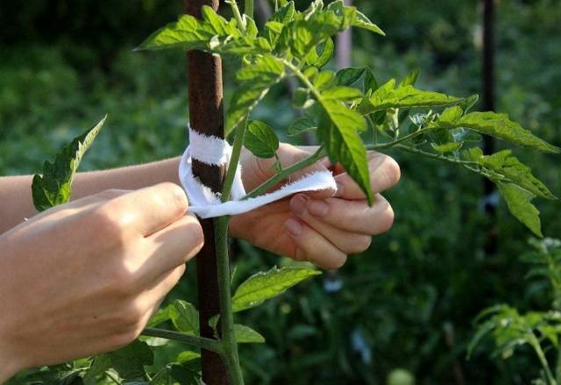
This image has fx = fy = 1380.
**Question:** Distance of the green leaf at (208, 35) from the lens? A rough figure will do.
**Answer:** about 30 inches

**Question:** What does the sunlit leaf at (500, 130) measure lengthwise? A rough figure will do.
**Answer:** about 3 inches

**Question:** What width must the gripper clear to close on the green leaf at (208, 35)? A rough figure will do.
**Answer:** about 1 inch

**Question:** So how far away from us is the white fabric tie in this picture? A rough figure will do.
**Answer:** about 34 inches

